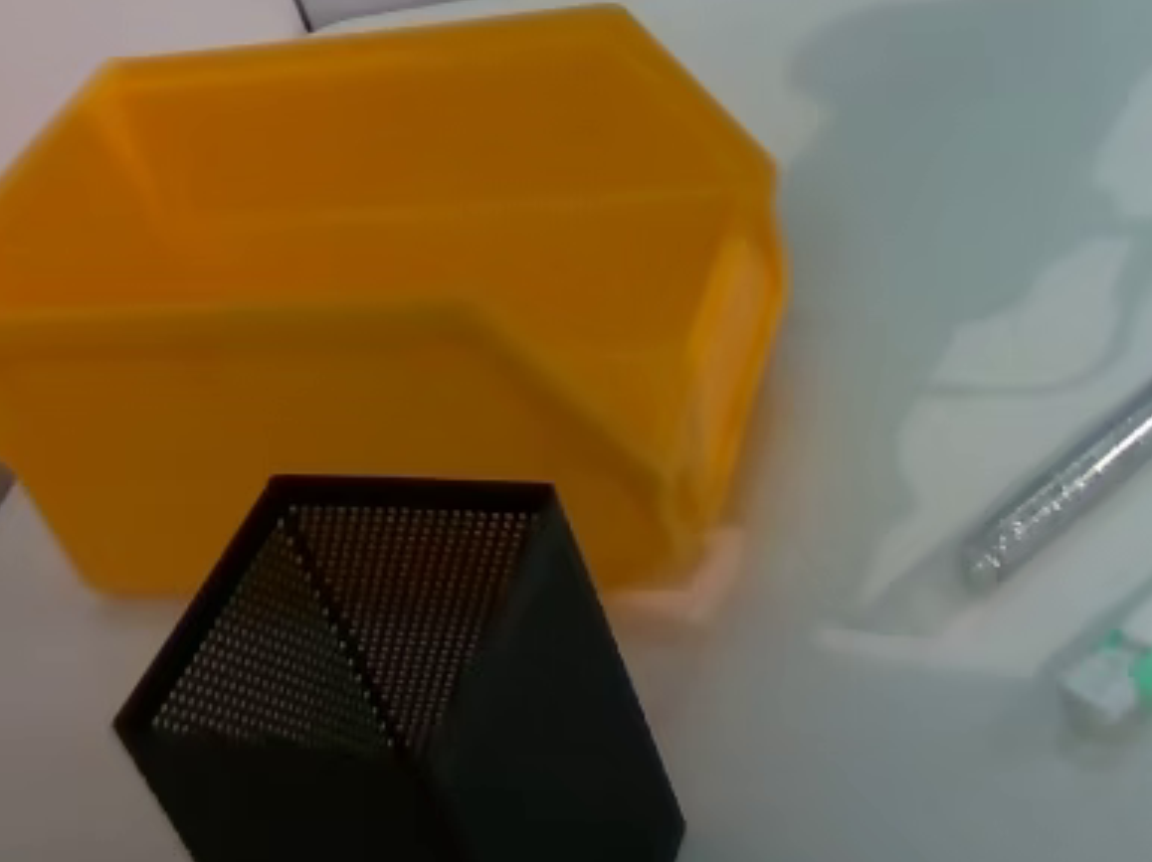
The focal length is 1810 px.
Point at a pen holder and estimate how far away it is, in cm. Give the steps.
Pixel: (386, 720)
Opposite edges: (132, 696), (634, 696)
Size in pixels = 634 - 132 = 502 px
Actual size ≈ 10.6 cm
Distance = focal length * actual size / size in pixels = 1810 * 10.6 / 502 = 38.2 cm
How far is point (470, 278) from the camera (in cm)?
58.7
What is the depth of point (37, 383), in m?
0.49
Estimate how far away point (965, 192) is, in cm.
61.3
